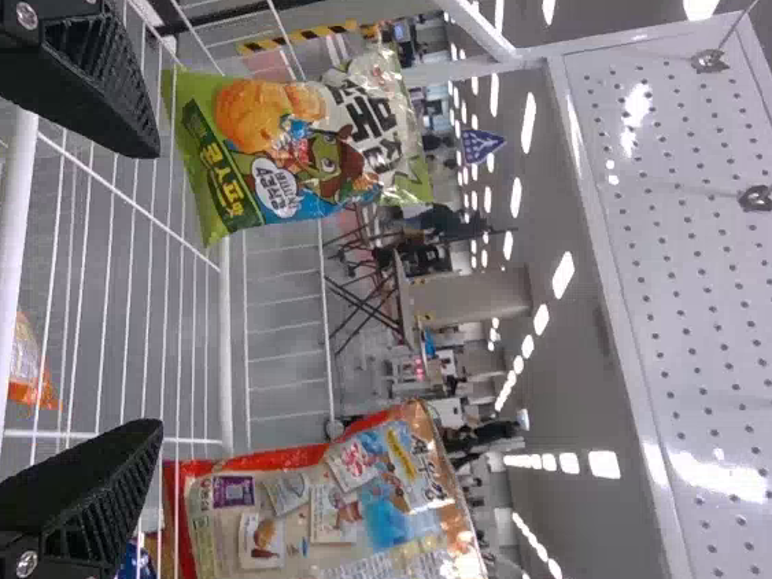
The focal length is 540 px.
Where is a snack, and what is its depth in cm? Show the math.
Pixel: (274, 152)
Opposite edges: (184, 159), (414, 113)
Apparent span = √((414 − 184)² + (159 − 113)²) = 235 px
True span ≈ 22.2 cm
Depth = focal length × true span ÷ apparent span = 540 × 22.2 ÷ 235 = 51.0 cm
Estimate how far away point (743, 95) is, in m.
0.492
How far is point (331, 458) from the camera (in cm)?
40.4
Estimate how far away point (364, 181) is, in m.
0.492
